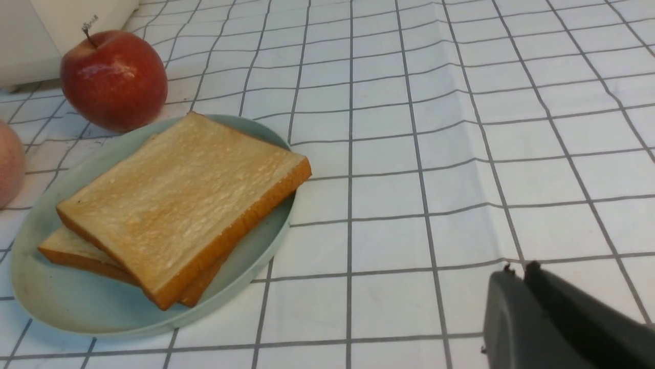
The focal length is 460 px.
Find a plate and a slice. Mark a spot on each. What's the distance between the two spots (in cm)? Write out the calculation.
Plate: at (89, 305), depth ~ 27.0 cm
Slice: at (167, 211), depth ~ 26.7 cm
Offset across the image ~ 7.1 cm
Depth offset = 27.0 - 26.7 = 0.3 cm
Total distance = sqrt(offset across the image**2 + depth offset**2) = sqrt(7.1**2 + 0.3**2) = 7.1 cm
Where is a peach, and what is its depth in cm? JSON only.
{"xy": [12, 151], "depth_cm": 34.0}
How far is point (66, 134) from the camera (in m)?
0.414
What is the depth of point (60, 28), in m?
0.421
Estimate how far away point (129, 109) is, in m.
0.371
